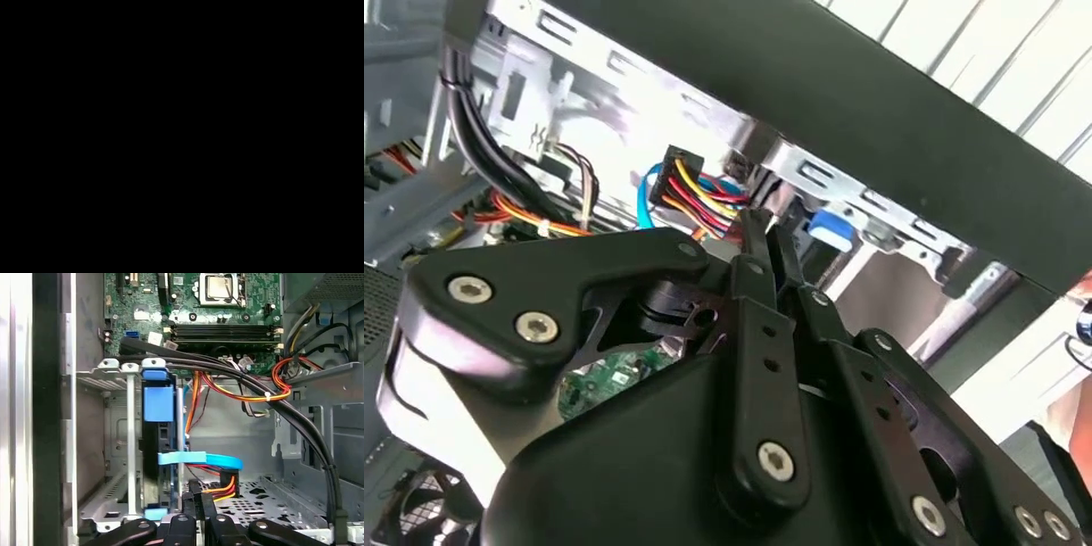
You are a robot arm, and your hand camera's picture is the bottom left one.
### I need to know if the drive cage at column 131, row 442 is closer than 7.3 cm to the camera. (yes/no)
No

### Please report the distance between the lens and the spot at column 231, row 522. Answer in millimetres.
Roughly 108 mm

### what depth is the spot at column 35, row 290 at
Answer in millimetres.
Roughly 158 mm

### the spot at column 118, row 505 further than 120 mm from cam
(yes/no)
Yes

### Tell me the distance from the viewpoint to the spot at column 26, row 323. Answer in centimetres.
Roughly 32.9 cm

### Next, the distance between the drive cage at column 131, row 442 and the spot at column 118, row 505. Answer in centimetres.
Roughly 6.3 cm

